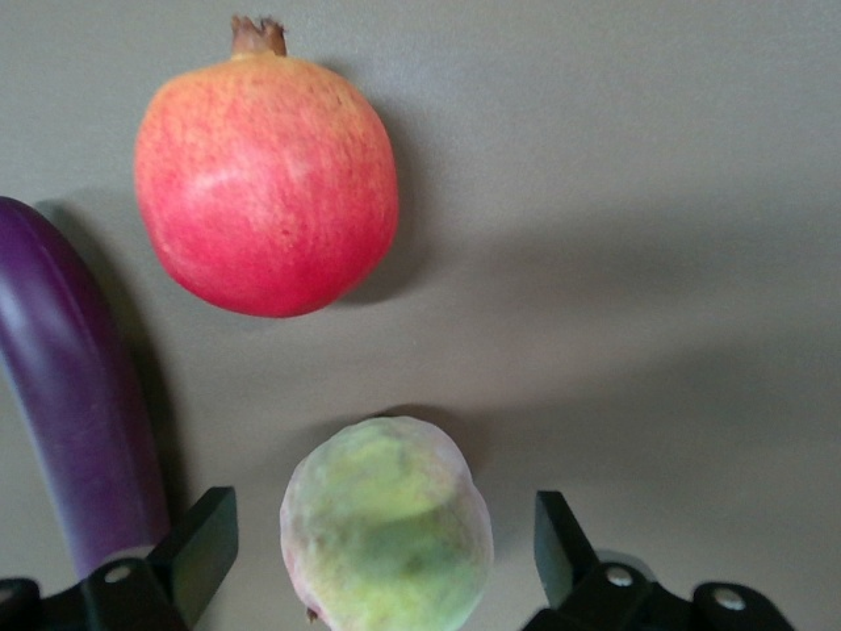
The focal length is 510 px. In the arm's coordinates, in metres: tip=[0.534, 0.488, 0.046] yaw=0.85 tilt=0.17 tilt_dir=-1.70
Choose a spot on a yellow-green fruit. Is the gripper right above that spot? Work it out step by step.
Yellow-green fruit: pixel (384, 519)
Spot straight below the gripper: (390, 502)
Error right in the image ~ 0.000 m
Error up in the image ~ 0.000 m
Image right, in the arm's axes = (cos(yaw), sin(yaw)) = (cos(0.85), sin(0.85)) = (0.660, 0.751)
Image up, in the arm's axes = (-sin(yaw), cos(yaw)) = (-0.751, 0.660)
Move = error right * image right + error up * image up = 0.000 * (0.660, 0.751) + 0.000 * (-0.751, 0.660) = (0.000, 0.000) m
Target = tip + move = (0.534, 0.488) + (0.000, 0.000) = (0.534, 0.488) m
Length of the move = sqrt(0.000**2 + 0.000**2) = 0.000 m
Lined up (within 0.02 m)? 0.000 < 0.02, so yes
